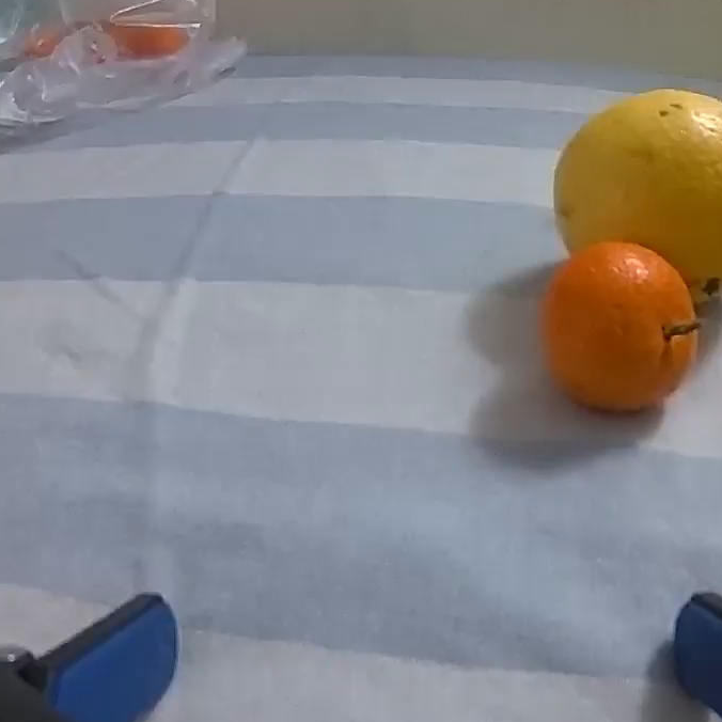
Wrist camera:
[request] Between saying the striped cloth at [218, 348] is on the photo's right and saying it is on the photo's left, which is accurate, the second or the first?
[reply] The second
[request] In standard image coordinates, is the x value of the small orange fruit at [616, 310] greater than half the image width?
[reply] Yes
